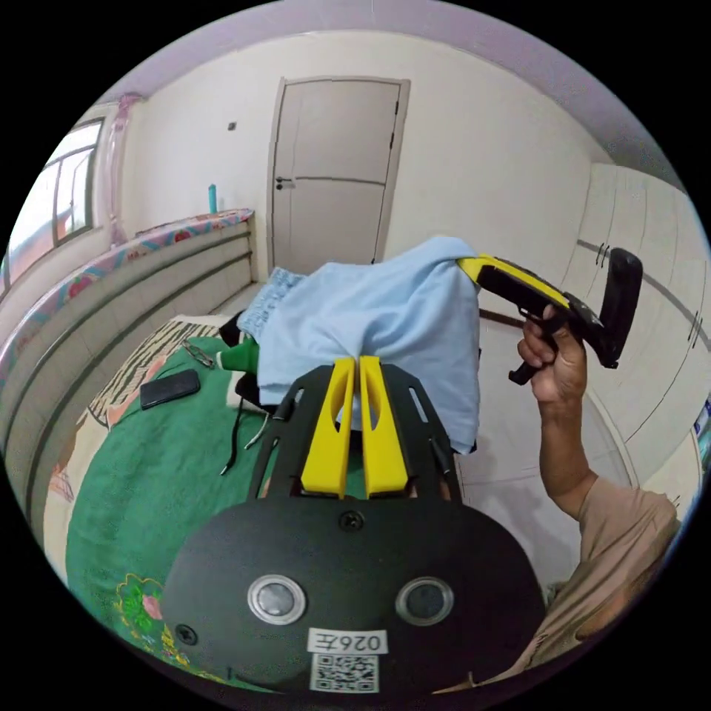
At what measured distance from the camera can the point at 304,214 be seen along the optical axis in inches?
73.55

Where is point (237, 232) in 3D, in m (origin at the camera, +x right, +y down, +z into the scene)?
(-1.317, -1.402, 1.794)

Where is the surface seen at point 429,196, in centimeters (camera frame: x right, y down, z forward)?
(68.6, -156.5, 154.2)

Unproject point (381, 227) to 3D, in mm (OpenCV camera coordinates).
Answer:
(249, -1382, 1891)

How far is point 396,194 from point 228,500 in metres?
2.370

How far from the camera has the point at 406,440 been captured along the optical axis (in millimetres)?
75

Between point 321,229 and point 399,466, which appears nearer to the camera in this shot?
point 399,466

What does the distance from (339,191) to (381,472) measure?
2401mm

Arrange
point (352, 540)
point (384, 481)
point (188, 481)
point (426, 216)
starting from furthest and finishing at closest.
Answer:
point (426, 216), point (188, 481), point (384, 481), point (352, 540)

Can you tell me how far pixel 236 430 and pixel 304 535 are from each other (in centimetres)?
54.1

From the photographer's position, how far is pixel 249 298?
197.5 centimetres

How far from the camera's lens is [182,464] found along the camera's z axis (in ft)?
1.199

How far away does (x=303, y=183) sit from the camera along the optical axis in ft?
5.393

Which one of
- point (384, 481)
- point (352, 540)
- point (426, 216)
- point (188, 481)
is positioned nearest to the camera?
point (352, 540)

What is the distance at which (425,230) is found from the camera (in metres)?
1.765

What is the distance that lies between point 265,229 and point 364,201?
3.803ft

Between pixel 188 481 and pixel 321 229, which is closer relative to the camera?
pixel 188 481

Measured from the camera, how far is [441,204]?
1.566 m

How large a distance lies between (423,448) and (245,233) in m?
2.737

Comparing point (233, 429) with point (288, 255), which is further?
point (288, 255)

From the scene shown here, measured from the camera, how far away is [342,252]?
6.947ft

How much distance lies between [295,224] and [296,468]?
252.5 cm

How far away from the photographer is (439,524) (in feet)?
0.144
